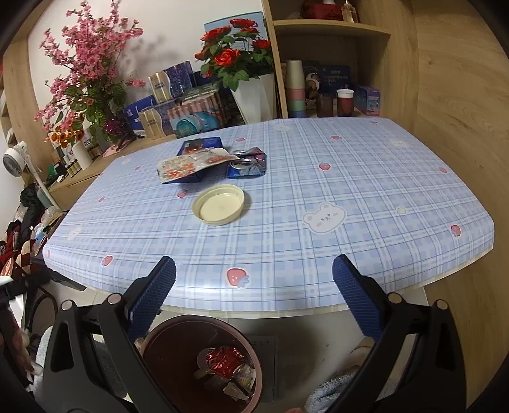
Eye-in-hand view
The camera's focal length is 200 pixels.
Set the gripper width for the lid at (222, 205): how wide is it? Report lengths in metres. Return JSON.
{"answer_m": 0.090}
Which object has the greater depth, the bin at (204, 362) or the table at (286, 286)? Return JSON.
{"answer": "bin"}
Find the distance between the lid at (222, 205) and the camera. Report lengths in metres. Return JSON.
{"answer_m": 0.335}
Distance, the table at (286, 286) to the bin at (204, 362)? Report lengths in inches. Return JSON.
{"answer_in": 17.2}
